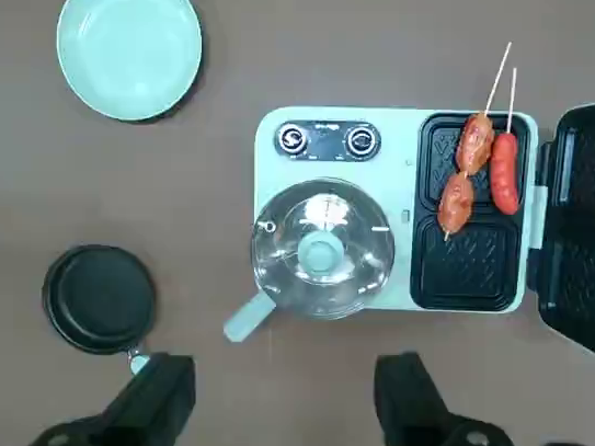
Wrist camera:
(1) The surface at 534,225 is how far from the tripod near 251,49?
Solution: tripod not found
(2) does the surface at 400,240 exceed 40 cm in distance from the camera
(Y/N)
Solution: Y
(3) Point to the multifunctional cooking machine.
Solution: 399,126
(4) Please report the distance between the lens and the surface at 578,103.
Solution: 54.8 cm
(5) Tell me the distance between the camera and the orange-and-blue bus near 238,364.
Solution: not in view
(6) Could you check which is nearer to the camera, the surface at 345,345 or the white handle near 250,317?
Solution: the white handle near 250,317
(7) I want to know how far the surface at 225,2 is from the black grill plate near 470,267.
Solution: 48.2 cm
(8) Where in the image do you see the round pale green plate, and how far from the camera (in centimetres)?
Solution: 128,42, 58.8 cm
